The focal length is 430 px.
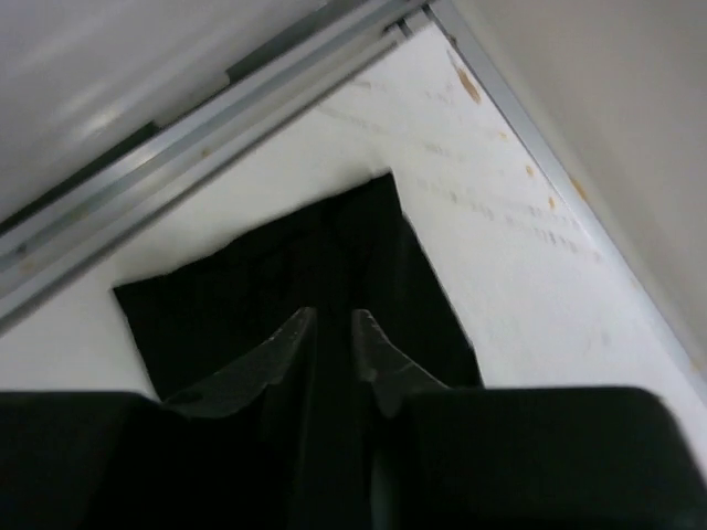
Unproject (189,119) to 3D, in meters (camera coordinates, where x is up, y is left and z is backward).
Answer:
(0.113, 0.124, -0.320)

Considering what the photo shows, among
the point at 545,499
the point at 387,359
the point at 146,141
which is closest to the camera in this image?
the point at 545,499

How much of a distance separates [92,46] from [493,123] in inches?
11.50

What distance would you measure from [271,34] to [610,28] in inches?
9.62

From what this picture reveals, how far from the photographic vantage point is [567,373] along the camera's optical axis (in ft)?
1.191

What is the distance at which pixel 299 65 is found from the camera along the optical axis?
1.133ft

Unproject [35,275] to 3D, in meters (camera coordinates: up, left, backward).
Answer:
(-0.003, 0.201, -0.268)

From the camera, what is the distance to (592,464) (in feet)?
0.100

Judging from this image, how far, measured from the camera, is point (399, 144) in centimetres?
32.9

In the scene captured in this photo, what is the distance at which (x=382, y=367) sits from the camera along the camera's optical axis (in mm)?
92

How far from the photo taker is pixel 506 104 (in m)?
0.365

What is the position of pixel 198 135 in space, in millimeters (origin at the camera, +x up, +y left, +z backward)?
(101, 118, -321)

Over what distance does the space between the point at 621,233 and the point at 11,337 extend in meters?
0.464

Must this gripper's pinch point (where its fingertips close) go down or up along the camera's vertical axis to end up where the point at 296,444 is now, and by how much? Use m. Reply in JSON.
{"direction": "down", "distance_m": 0.022}

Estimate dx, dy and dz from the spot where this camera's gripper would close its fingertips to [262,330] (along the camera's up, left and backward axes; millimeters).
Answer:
(-22, 55, -129)

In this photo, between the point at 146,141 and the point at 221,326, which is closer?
the point at 221,326

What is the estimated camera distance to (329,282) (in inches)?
11.71

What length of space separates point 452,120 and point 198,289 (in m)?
0.233

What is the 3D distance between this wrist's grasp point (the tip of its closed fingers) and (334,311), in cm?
14.5

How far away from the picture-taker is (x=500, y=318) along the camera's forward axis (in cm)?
34.6

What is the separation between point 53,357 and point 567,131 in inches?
16.08

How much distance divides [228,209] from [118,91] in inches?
4.20

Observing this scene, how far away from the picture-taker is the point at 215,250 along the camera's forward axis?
0.282m

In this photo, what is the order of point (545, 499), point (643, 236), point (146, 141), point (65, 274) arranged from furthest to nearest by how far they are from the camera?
point (643, 236), point (146, 141), point (65, 274), point (545, 499)

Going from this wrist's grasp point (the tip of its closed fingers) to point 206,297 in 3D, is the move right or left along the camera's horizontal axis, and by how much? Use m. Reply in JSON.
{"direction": "left", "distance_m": 0.090}

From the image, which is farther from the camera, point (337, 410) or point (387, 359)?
point (337, 410)
